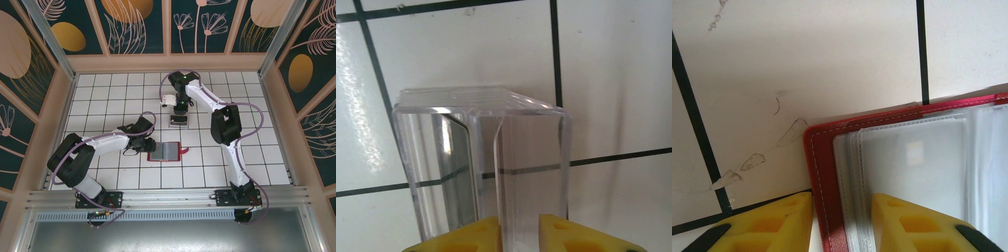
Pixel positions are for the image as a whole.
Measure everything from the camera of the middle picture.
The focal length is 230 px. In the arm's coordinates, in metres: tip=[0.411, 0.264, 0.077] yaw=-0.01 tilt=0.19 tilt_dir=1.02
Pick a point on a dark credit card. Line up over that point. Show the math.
Dark credit card: pixel (459, 174)
Spot straight below the gripper: (510, 168)
Offset right in the image ≈ -0.033 m
Offset up in the image ≈ -0.002 m
Image right, in the arm's axes = (cos(yaw), sin(yaw)) = (cos(-0.01), sin(-0.01)) = (1.000, -0.010)
Image up, in the arm's axes = (-sin(yaw), cos(yaw)) = (0.010, 1.000)
Move = offset right × image right + offset up × image up = -0.033 × (1.000, -0.010) + (-0.002) × (0.010, 1.000) = (-0.033, -0.002) m
Target = tip + move = (0.411, 0.264) + (-0.033, -0.002) = (0.378, 0.262) m
Length of the move = √((-0.033)² + (-0.002)²) = 0.033 m
Lined up before the move (within 0.02 m)? 0.033 ≥ 0.02, so no
